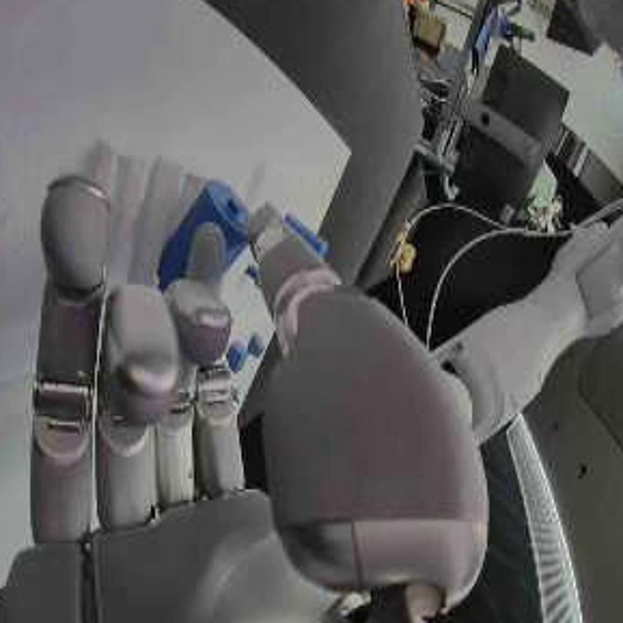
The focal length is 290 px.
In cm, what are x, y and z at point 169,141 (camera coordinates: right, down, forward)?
(-6.6, -6.9, 12.2)

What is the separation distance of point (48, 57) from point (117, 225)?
71 millimetres

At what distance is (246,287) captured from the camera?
250mm

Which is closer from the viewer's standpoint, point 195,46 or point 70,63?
point 70,63

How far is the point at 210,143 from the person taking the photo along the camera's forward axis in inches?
5.69

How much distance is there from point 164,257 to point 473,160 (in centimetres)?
124.5

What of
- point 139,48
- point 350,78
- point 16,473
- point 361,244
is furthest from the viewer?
point 361,244

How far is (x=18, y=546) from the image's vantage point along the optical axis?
12.1 centimetres

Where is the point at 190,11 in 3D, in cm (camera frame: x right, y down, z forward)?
(-4.7, -11.0, 9.6)

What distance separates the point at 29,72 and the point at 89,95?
0.085ft

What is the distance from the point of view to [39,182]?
75 mm

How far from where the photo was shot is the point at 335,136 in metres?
0.268

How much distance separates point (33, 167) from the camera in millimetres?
70

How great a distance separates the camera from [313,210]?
302mm

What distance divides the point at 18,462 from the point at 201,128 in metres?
0.201

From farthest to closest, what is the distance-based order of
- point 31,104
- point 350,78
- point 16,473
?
point 350,78 → point 16,473 → point 31,104

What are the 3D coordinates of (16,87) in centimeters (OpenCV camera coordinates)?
(-9.4, -6.5, 5.2)

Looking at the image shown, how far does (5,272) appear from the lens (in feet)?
0.242

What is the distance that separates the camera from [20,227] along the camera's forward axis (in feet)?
0.242

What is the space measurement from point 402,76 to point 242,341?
13.62 inches

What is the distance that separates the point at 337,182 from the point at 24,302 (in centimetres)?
30.5

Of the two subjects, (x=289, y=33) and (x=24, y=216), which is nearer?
(x=24, y=216)

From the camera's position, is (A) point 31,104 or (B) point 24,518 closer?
(A) point 31,104
